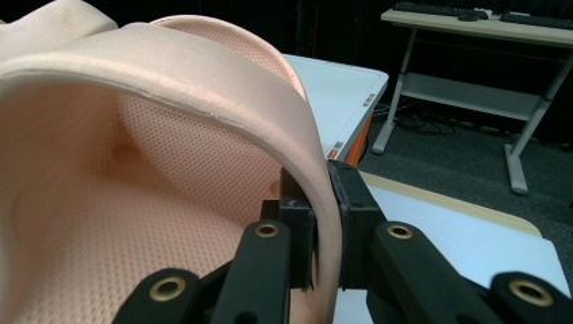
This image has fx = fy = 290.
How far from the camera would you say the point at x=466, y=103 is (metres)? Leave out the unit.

1.76

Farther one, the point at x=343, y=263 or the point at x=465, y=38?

point at x=465, y=38

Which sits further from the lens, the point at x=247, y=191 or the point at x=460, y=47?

point at x=460, y=47

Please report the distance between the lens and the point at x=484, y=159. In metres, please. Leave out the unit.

1.74

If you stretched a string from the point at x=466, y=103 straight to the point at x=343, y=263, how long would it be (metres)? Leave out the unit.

2.03

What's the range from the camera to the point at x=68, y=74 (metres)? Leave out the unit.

0.06

